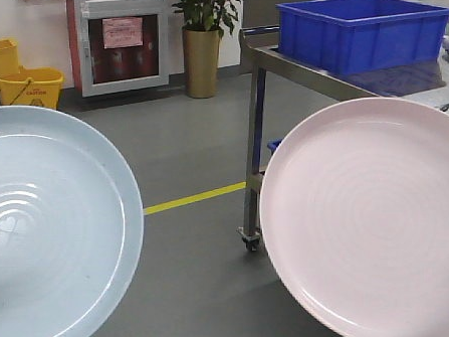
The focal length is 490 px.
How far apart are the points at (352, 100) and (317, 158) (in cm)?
5.3
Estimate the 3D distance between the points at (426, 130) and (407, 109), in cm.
2.3
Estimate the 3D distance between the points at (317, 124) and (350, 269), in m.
0.114
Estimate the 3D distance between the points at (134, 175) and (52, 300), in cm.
10.2
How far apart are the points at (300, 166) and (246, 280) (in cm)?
166.6
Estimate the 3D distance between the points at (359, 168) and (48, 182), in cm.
23.8
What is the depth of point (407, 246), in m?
0.361
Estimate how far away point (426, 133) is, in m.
0.391
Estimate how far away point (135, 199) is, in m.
0.360
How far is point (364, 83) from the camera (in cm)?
148.5
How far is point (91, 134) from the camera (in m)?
0.372
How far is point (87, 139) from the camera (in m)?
0.377
